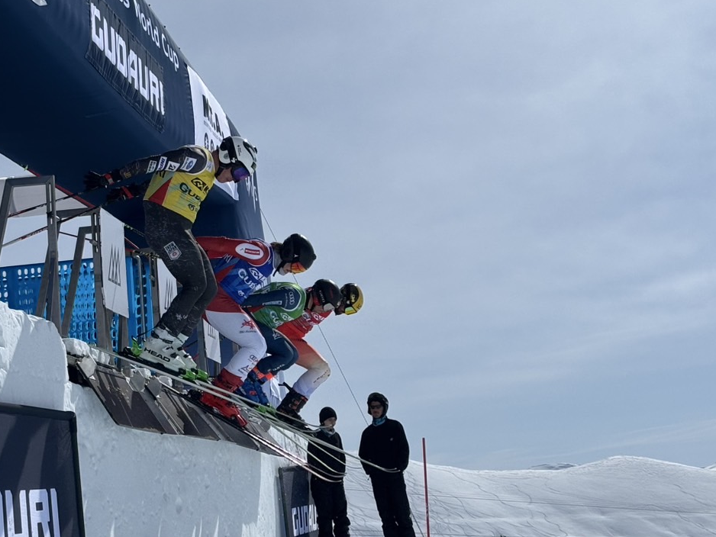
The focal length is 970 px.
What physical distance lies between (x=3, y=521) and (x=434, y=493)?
5533 cm

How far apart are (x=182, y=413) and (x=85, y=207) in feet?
7.91

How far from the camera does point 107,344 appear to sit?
8.36 metres

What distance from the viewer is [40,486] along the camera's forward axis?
4.93 metres

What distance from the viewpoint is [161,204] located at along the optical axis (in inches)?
304

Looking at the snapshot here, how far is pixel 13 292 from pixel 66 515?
4.65 meters

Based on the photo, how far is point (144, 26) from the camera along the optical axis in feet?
34.0

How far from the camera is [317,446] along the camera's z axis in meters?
9.50

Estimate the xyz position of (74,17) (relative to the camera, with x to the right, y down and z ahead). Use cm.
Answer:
(-241, -213, 822)

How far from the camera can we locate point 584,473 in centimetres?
6888

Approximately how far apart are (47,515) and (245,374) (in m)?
3.93

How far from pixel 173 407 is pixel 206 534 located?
1057mm

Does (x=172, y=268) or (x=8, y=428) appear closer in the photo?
(x=8, y=428)

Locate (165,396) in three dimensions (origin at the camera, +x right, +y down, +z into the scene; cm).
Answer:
(-150, 99, 748)

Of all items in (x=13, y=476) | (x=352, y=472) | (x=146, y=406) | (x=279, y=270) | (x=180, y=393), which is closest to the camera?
(x=13, y=476)

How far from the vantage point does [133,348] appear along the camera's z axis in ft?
25.0

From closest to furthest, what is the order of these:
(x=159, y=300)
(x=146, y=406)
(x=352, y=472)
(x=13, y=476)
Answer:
(x=13, y=476)
(x=146, y=406)
(x=159, y=300)
(x=352, y=472)

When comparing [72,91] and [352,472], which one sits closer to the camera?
[72,91]

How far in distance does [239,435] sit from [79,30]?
3813 mm

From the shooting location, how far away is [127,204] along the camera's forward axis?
12.6 meters

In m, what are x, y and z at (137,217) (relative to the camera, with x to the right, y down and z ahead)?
(-2.90, -0.67, 12.66)

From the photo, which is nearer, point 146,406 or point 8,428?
point 8,428

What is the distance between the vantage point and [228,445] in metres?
8.41
